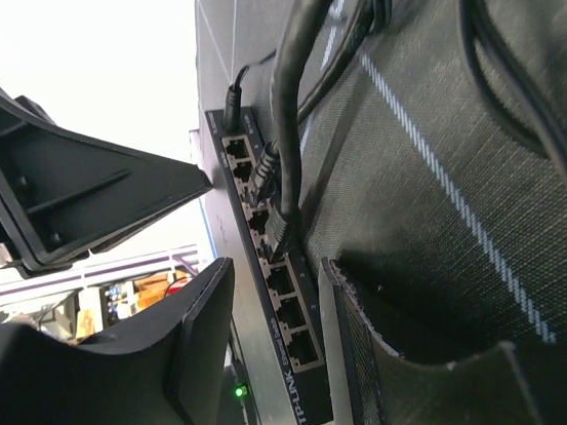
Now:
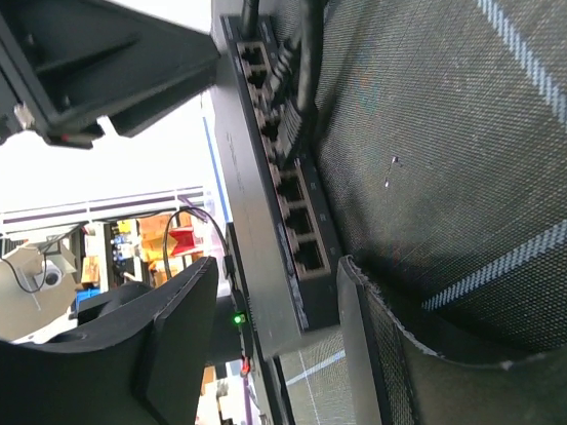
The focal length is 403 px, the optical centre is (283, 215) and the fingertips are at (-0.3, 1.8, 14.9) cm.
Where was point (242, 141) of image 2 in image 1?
[231, 228]
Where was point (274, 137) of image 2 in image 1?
[262, 231]
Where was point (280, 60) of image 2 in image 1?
[262, 162]
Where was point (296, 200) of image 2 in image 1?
[287, 293]
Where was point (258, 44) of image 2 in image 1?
[242, 137]
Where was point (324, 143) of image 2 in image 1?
[310, 234]
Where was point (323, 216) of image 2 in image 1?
[313, 306]
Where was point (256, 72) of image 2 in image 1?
[242, 164]
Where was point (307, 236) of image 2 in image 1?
[299, 328]
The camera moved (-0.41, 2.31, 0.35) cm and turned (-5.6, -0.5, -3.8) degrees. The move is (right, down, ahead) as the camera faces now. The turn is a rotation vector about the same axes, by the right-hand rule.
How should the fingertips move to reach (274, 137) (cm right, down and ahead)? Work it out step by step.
In image 1: (262, 231)
Lens distortion: small
Without the rotation = (262, 231) rotated by (5.6, 0.5, 3.8) degrees = (266, 190)
Disparity in y = 190 − 137 = 53 px
Pixels from centre = 190 − 215 = -25 px
Depth = (focal length × move down − pixels from centre × move ahead) / disparity = (403 × 2.31 − (-25) × 0.35) / 53 = (930.93 − (-8.75)) / 53 = 939.68 / 53 = 17.7 cm
Right of the camera = (x − centre x) × depth / focal length = (274 − 283) × 17.7 / 403 = -0.4 cm
Down from the camera = (y − centre y) × depth / focal length = (137 − 215) × 17.7 / 403 = -3.4 cm
Offset = (right, down, depth) − fingertips = (-0.4, -3.4, 17.7) − (-0.3, 1.8, 14.9) = (-0.1, -5.2, 2.8) cm
Between the fingers? no
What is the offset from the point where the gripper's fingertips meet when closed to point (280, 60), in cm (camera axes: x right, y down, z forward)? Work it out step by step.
In image 1: (262, 162)
Lens distortion: small
Without the rotation = (262, 162) rotated by (5.6, 0.5, 3.8) degrees = (270, 120)
Disparity in y = 120 − 60 = 60 px
Pixels from centre = 120 − 215 = -95 px
Depth = (focal length × move down − pixels from centre × move ahead) / disparity = (403 × 2.31 − (-95) × 0.35) / 60 = (930.93 − (-33.25)) / 60 = 964.18 / 60 = 16.1 cm
Right of the camera = (x − centre x) × depth / focal length = (280 − 283) × 16.1 / 403 = -0.1 cm
Down from the camera = (y − centre y) × depth / focal length = (60 − 215) × 16.1 / 403 = -6.2 cm
Offset = (right, down, depth) − fingertips = (-0.1, -6.2, 16.1) − (-0.3, 1.8, 14.9) = (0.2, -8.0, 1.2) cm
Between the fingers? no
